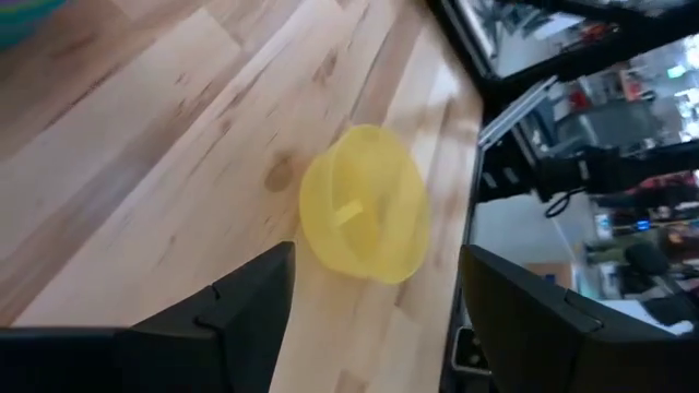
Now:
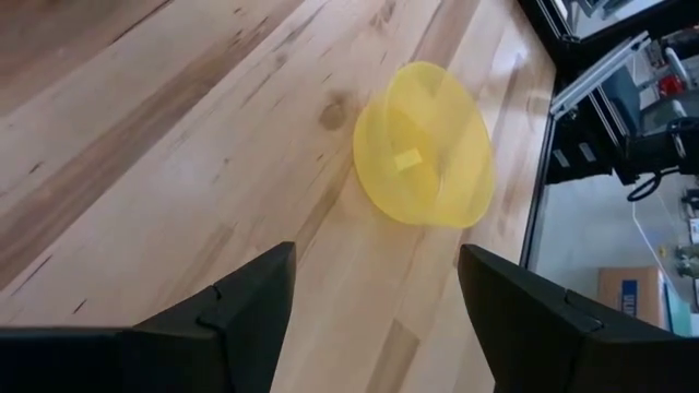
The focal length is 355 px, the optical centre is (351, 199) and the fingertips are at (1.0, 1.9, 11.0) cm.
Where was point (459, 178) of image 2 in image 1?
[397, 226]
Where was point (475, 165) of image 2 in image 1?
[413, 210]
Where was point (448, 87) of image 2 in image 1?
[387, 141]
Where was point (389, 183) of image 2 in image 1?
[334, 236]
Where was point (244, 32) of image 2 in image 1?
[187, 101]
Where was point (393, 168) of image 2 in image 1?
[337, 221]
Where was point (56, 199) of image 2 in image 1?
out of view
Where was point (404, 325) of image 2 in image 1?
[352, 372]
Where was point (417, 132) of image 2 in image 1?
[359, 183]
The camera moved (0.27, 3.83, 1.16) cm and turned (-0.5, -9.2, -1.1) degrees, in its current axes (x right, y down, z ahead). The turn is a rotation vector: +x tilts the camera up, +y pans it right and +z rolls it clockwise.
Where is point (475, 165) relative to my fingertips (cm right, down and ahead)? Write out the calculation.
Same point in image 1: (413, 210)
Lens distortion: small
Corrected for the turn = (413, 210) rotated by (0.5, 9.2, 1.1) degrees = (474, 209)
Shift in y = 209 - 165 = 44 px
Pixels from centre = 209 - 199 = 10 px
Depth = (focal length * move down - pixels from centre * move ahead) / shift = (355 * 3.83 - 10 * 1.16) / 44 = (1359.65 - 11.6) / 44 = 1348.05 / 44 = 30.6 cm
Right of the camera = (x - centre x) * depth / focal length = (475 - 351) * 30.6 / 355 = 10.7 cm
Down from the camera = (y - centre y) * depth / focal length = (165 - 199) * 30.6 / 355 = -2.9 cm
From the fingertips = (right, down, depth) - fingertips = (10.7, -2.9, 30.6) - (1.0, 1.9, 11.0) = (9.7, -4.8, 19.6) cm
Between the fingers? no
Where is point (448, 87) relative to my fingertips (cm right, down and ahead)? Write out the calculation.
Same point in image 1: (387, 141)
Lens distortion: small
Corrected for the turn = (387, 141) rotated by (0.5, 9.2, 1.1) degrees = (447, 137)
Shift in y = 137 - 87 = 50 px
Pixels from centre = 137 - 199 = -62 px
Depth = (focal length * move down - pixels from centre * move ahead) / shift = (355 * 3.83 - (-62) * 1.16) / 50 = (1359.65 - (-71.92)) / 50 = 1431.57 / 50 = 28.6 cm
Right of the camera = (x - centre x) * depth / focal length = (448 - 351) * 28.6 / 355 = 7.8 cm
Down from the camera = (y - centre y) * depth / focal length = (87 - 199) * 28.6 / 355 = -9.0 cm
From the fingertips = (right, down, depth) - fingertips = (7.8, -9.0, 28.6) - (1.0, 1.9, 11.0) = (6.8, -10.9, 17.6) cm
Between the fingers? no
